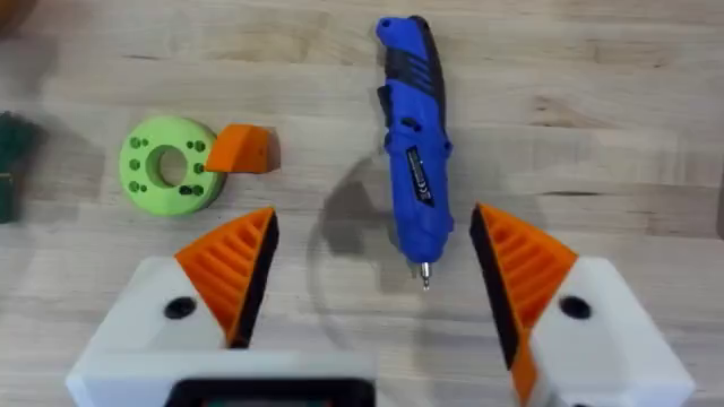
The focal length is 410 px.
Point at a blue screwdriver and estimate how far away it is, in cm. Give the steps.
Position in the image: (419, 146)
Endpoints: (389, 155), (452, 147)
Apparent size = √((452 - 389)² + (155 - 147)²) = 64 px
Real size ≈ 5.4 cm
Distance = focal length · real size / apparent size = 410 · 5.4 / 64 = 34.6 cm
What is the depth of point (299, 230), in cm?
38.1
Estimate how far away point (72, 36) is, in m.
0.380
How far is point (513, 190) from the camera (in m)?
0.371
